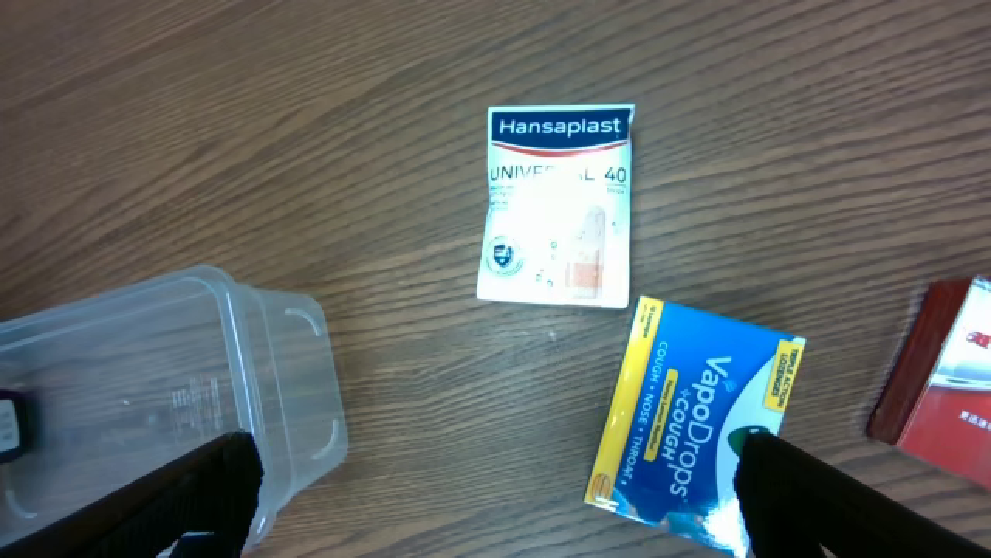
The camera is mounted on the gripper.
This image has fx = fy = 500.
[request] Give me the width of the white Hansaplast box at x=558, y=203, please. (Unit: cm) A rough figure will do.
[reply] roughly 7 centimetres
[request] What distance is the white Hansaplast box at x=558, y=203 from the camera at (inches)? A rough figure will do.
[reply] roughly 10 inches
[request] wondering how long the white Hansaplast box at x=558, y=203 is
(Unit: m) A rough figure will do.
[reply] roughly 0.10 metres
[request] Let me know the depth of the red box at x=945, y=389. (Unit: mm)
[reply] roughly 224 millimetres
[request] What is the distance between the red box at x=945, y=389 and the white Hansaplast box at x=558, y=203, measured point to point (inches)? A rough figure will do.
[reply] roughly 8 inches
